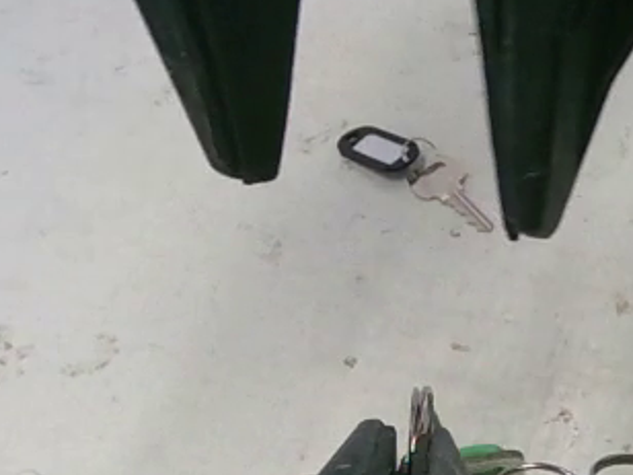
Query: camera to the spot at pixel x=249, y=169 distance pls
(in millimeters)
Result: 169
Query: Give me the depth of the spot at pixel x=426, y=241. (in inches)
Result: 15.2
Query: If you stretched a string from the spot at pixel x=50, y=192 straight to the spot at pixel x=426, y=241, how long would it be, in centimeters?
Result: 20.2
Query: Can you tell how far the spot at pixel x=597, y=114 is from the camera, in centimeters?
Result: 13.7
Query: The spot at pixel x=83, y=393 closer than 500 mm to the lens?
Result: yes
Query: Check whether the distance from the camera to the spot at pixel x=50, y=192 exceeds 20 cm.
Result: yes
